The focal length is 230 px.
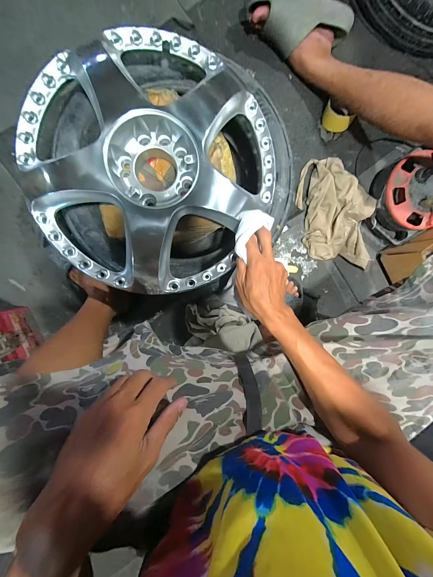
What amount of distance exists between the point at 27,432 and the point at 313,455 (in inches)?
11.34

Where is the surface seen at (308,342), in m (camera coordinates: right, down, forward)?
(0.143, 0.084, 0.360)

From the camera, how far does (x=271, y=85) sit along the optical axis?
0.636 m

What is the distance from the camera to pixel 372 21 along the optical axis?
0.621 meters

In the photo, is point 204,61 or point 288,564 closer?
point 288,564

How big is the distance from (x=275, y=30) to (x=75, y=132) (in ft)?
1.738

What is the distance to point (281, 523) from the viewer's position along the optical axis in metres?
0.172

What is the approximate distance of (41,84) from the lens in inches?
14.73

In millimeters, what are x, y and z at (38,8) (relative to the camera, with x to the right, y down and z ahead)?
(-427, -672, 557)

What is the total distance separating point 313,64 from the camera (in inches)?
22.69

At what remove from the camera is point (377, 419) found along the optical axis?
0.306 m

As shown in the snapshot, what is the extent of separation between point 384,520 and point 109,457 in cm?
23.0

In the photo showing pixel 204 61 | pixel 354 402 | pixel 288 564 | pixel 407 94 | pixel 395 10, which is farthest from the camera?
pixel 395 10

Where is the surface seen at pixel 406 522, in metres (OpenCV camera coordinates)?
(0.149, 0.184, 0.182)

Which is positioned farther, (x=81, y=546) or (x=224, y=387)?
(x=224, y=387)

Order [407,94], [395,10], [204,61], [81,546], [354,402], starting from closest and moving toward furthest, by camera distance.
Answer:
[81,546], [354,402], [204,61], [407,94], [395,10]

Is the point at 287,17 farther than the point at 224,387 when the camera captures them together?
Yes

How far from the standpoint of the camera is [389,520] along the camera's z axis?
0.615ft

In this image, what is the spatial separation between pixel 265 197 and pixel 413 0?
2.095 ft

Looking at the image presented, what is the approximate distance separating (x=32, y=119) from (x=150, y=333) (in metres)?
0.407

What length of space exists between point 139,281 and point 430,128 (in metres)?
0.679

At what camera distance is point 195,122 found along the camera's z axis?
0.395 m

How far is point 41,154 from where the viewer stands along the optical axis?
1.314 feet
